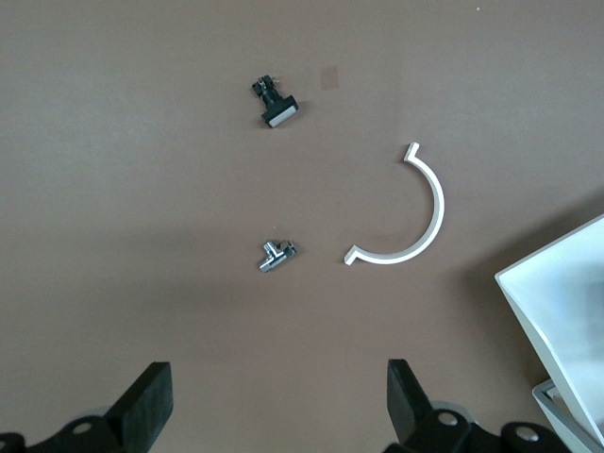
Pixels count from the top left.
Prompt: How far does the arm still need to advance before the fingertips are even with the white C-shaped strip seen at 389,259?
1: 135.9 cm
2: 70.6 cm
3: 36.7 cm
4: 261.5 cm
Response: 3

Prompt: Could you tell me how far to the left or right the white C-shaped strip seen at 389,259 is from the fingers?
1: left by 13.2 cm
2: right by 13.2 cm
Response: 2

